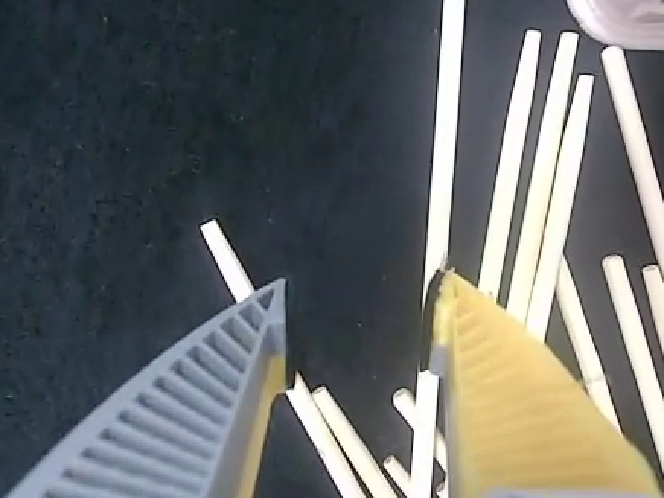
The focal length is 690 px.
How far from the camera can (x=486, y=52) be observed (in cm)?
17.9

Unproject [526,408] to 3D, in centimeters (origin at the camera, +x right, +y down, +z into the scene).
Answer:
(2.8, 2.3, 10.0)

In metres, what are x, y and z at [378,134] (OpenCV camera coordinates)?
(0.012, -0.031, 0.183)

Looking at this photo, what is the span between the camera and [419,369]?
0.184m

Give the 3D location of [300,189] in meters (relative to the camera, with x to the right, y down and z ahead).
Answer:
(-0.008, -0.016, 0.186)

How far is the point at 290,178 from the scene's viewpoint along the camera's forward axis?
0.608ft

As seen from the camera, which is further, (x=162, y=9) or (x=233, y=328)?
(x=162, y=9)

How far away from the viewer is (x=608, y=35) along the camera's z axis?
174 millimetres

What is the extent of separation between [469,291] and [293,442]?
0.273ft

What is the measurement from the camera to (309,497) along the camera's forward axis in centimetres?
19.7

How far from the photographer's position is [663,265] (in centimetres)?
18.6

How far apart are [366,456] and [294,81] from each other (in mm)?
103

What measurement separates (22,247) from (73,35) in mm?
58

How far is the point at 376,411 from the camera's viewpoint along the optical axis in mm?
194

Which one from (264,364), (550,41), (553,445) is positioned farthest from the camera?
(550,41)

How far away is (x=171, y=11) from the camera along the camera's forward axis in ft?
0.588

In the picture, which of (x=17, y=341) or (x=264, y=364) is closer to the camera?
(x=264, y=364)

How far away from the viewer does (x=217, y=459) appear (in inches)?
3.64

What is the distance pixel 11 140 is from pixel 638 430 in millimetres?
187

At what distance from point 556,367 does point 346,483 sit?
101 millimetres

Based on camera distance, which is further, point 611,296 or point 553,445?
point 611,296

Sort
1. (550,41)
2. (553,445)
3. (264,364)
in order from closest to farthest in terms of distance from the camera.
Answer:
(553,445) < (264,364) < (550,41)

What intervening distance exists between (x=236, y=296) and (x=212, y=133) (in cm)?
4.4
